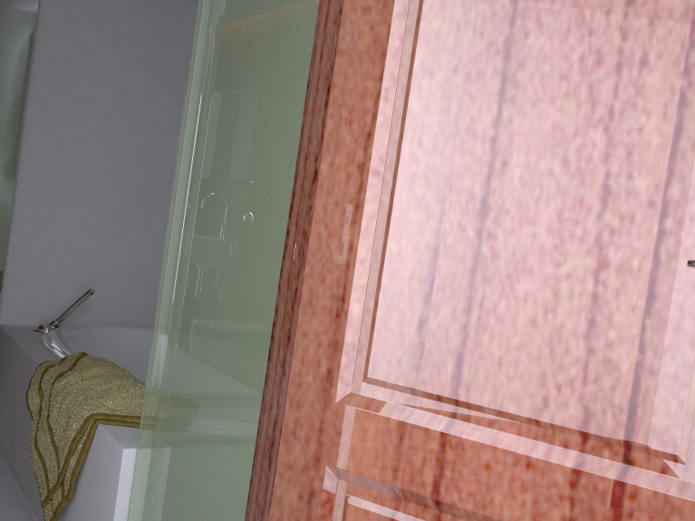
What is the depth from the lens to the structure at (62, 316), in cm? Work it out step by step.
Opposite edges: (37, 332), (93, 292)
Real size across the line of sight ≈ 28.8 cm
Apparent size = √((93 − 37)² + (332 − 292)²) = 69 px
Focal length ≈ 800 px
Depth = focal length × real size / apparent size = 800 × 28.8 / 69 = 333.9 cm
